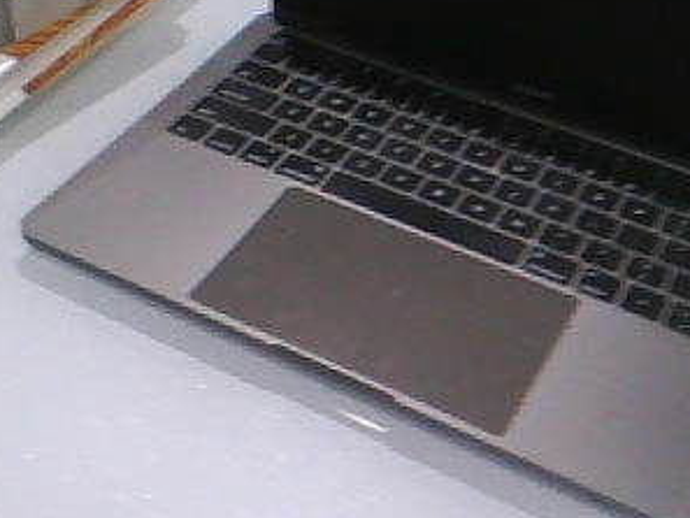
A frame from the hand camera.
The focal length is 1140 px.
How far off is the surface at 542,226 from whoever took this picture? Somewhere near 50.5 cm.
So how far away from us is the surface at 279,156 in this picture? Looks like 52.3 cm.
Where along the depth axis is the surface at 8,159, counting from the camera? It's 51.9 cm away.
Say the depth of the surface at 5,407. It's about 41.2 cm away.
